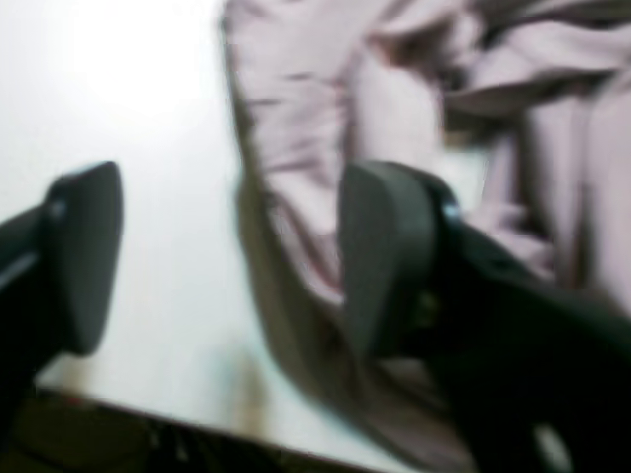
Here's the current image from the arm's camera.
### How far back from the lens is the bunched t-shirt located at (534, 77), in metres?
0.237 m

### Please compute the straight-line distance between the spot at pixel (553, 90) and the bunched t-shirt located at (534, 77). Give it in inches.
0.7 in

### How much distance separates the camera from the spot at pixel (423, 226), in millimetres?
81 mm

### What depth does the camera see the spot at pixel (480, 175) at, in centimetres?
23.9 cm

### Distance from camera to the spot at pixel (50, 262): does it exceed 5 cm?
yes

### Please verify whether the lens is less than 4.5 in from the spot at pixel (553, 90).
no

